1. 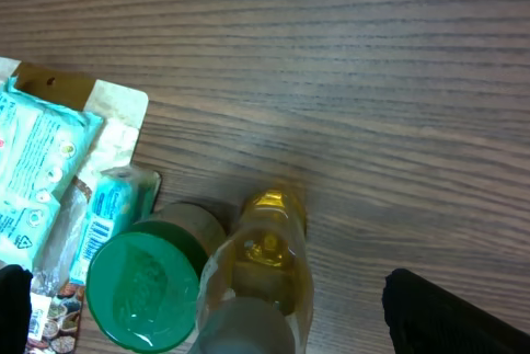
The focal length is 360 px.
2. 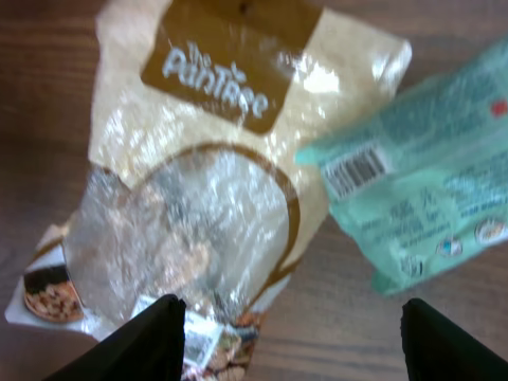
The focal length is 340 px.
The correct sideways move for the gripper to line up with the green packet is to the right.
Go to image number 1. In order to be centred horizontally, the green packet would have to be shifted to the right.
